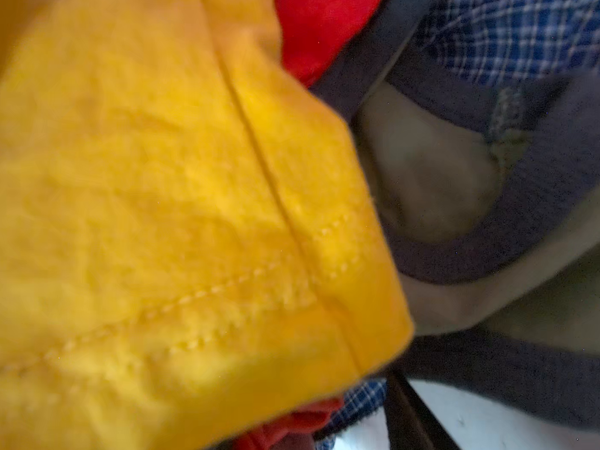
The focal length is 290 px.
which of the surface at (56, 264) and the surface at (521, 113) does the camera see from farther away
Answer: the surface at (521, 113)
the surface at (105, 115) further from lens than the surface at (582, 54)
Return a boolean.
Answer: false
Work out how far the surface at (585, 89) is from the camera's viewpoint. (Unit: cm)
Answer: 7.0 centimetres
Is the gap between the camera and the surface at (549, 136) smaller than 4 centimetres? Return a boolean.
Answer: false
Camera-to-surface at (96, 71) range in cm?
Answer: 5.3 centimetres
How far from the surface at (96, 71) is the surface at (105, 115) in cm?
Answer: 0.8 centimetres
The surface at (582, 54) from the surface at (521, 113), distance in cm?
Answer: 1.7 centimetres
